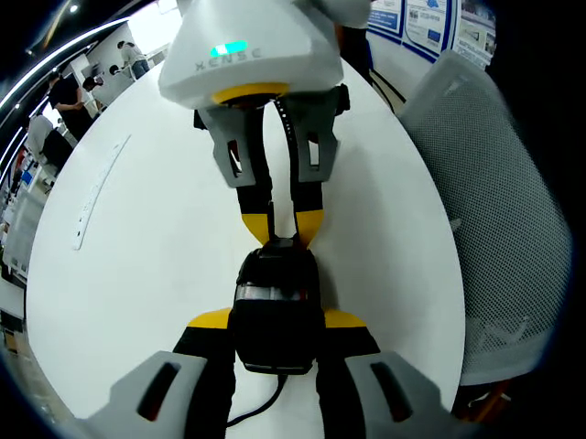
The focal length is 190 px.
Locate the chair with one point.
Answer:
(494, 230)

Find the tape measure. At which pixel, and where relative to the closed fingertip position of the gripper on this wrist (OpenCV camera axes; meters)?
(276, 312), offset (-0.007, -0.021, -0.040)

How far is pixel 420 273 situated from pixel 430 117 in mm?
257

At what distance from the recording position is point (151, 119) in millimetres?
337

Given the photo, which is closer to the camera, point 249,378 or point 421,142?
point 249,378

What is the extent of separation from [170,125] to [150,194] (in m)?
0.177

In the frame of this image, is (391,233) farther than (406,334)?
Yes

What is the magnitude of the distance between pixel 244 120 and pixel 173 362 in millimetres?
133

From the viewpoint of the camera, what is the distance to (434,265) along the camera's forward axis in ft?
0.516

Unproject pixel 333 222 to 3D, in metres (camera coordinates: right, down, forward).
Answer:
(0.048, -0.001, 0.187)

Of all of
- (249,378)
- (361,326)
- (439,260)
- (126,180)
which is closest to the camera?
(361,326)

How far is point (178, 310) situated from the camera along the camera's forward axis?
6.12 inches

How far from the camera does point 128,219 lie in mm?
208

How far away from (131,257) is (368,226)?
279mm

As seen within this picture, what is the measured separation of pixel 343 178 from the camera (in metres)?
0.210

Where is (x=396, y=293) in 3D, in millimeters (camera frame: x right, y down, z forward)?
(104, 66, 151)

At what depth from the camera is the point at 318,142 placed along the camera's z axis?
11.5 cm

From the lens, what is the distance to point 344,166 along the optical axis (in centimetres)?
21.8

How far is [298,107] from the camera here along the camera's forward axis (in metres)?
0.101
